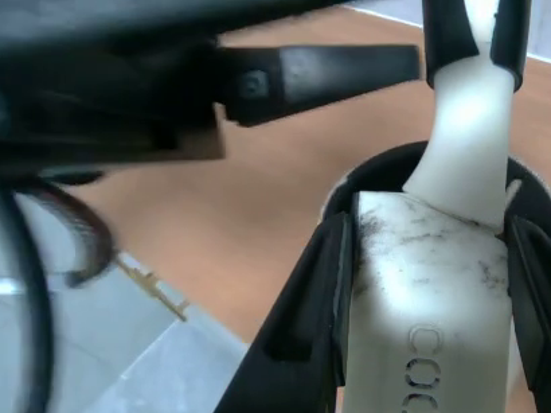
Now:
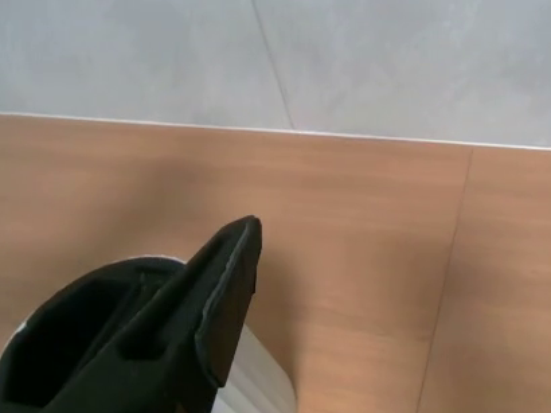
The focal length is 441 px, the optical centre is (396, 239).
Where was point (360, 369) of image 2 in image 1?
out of view
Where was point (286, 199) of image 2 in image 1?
[522, 130]
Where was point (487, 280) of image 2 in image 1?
out of view
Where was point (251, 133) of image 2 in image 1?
hidden
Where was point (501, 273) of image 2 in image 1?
out of view
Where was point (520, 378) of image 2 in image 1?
out of view
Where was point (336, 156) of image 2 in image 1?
out of view
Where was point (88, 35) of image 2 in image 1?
out of view
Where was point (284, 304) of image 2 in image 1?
hidden
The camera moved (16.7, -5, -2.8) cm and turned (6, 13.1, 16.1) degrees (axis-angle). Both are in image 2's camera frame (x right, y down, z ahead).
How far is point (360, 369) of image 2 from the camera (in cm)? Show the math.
Match in image 1: out of view, so can't triangulate
Estimated depth: about 49.7 cm
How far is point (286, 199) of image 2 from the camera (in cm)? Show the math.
Match in image 1: (522, 130)
Lens distortion: small
Corrected for the turn = (522, 130) rotated by (-6, -13.1, -16.1) degrees = (391, 165)
Parallax in x = 391 - 286 = 105 px
Pixels from centre = 391 - 396 = -5 px
Depth = (focal length * move right - pixels from centre * move ahead) / parallax = (441 * 16.7 - (-5) * (-2.8)) / 105 = (7364.7 - 14) / 105 = 7350.7 / 105 = 70.0 cm
